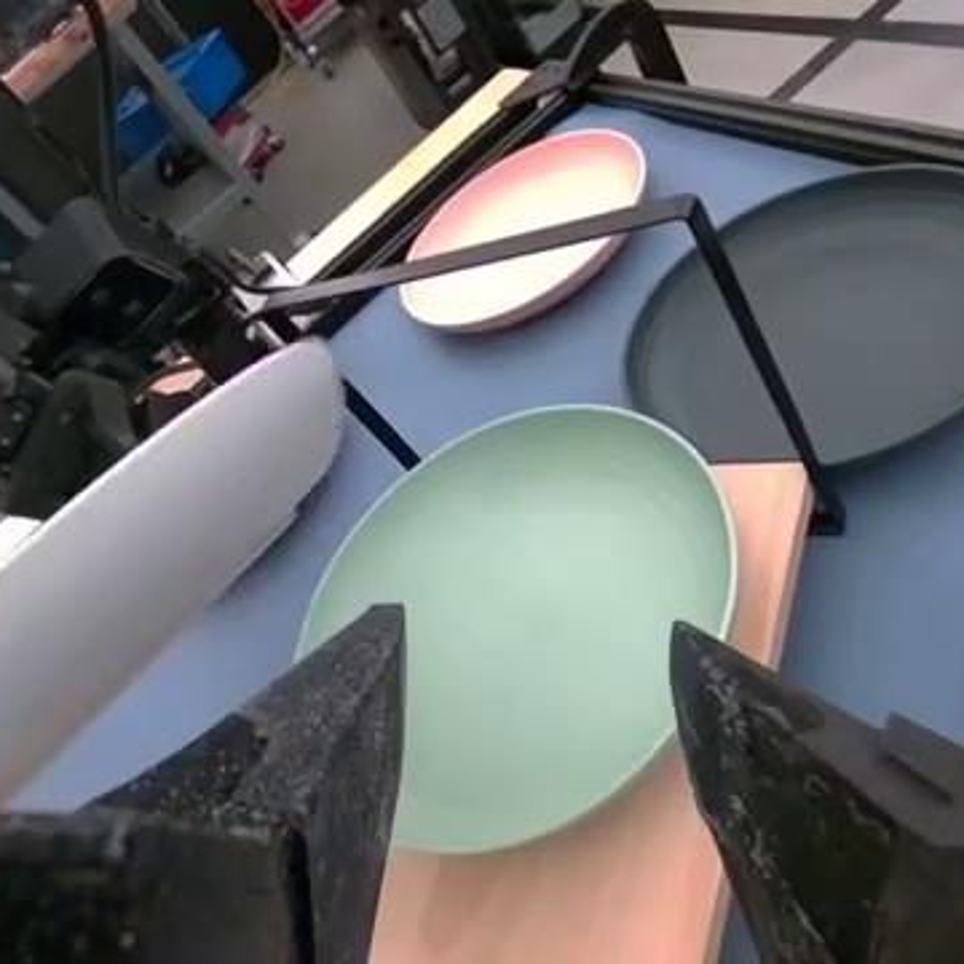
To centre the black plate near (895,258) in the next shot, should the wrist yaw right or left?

Right.

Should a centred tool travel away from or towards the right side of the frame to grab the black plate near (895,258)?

Towards.

